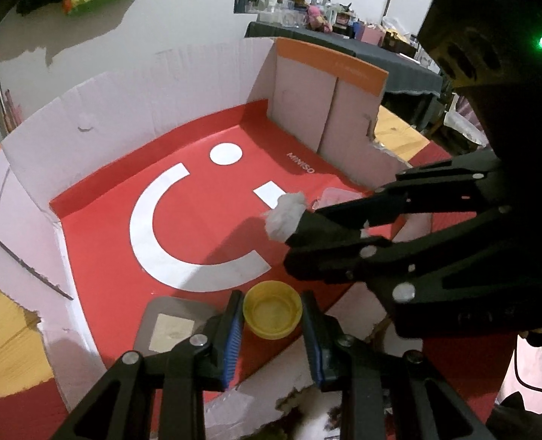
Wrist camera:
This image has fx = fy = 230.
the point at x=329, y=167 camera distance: 21.8 centimetres
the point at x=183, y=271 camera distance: 14.2 centimetres
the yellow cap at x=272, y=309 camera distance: 11.3 centimetres
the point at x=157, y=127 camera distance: 17.4 centimetres
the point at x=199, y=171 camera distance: 19.6 centimetres
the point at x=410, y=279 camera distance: 6.0 centimetres
